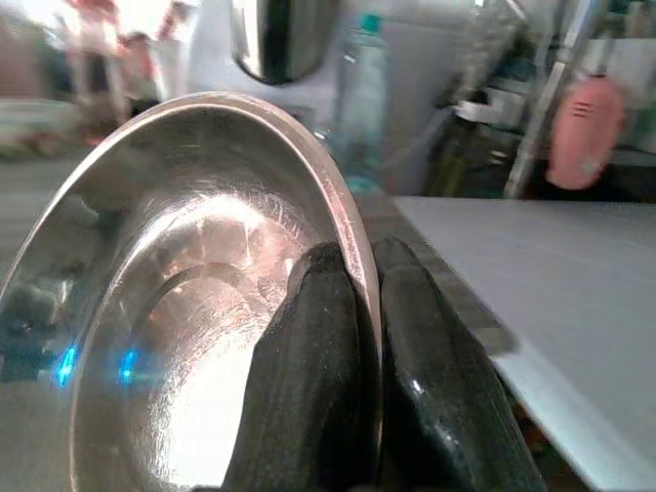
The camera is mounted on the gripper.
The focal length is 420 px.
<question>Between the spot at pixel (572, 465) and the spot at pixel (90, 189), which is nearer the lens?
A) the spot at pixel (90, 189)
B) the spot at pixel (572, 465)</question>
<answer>A) the spot at pixel (90, 189)</answer>
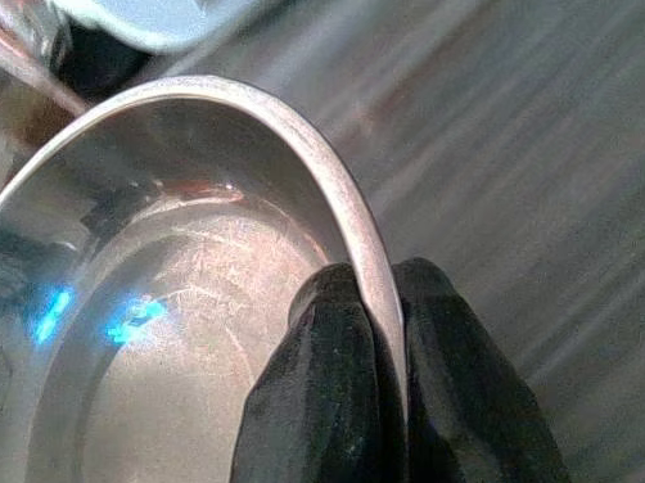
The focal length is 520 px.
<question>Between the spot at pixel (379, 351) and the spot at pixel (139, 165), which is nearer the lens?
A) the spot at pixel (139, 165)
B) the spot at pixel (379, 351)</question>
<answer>B) the spot at pixel (379, 351)</answer>
